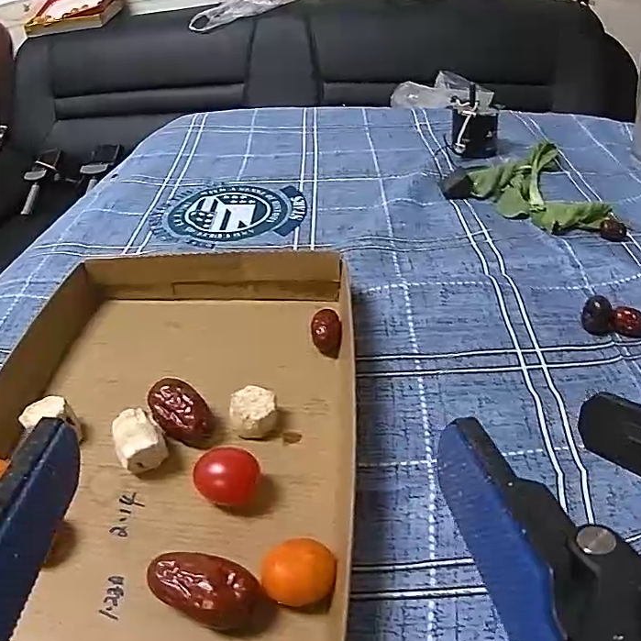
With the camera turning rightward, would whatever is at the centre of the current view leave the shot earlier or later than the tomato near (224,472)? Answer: later
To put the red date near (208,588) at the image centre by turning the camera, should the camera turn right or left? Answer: left
